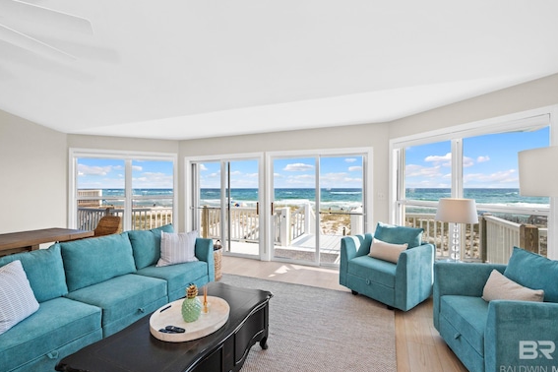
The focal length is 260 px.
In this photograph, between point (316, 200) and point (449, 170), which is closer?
point (449, 170)

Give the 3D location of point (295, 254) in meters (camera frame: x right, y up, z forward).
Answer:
(0.34, -1.35, 5.10)

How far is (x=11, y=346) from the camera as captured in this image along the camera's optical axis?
1.62 metres

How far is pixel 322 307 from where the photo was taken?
2.98 metres

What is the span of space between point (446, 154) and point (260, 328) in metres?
3.11

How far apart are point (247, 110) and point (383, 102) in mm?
1727

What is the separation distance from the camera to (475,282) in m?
2.24

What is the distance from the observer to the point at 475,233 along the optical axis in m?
3.06

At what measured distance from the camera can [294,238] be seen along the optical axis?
17.1ft

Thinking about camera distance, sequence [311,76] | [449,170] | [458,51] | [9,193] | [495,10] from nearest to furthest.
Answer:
[495,10] → [458,51] → [311,76] → [449,170] → [9,193]

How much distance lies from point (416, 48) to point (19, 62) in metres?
3.63

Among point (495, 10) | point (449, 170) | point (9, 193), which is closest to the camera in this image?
point (495, 10)

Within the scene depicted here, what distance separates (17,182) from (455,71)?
590 cm

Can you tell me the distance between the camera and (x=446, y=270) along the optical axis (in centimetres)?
232

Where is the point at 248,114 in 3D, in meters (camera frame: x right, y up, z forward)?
(-0.42, 1.00, 3.66)

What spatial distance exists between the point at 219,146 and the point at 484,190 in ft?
14.2

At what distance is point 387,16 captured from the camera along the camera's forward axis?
1.63 meters

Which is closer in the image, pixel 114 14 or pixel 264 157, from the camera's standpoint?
pixel 114 14

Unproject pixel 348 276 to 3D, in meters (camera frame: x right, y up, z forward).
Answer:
(0.91, -1.16, 3.31)

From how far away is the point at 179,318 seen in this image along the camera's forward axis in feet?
5.91

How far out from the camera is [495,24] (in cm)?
165

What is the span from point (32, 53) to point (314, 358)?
3.65 metres

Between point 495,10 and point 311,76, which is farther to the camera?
point 311,76
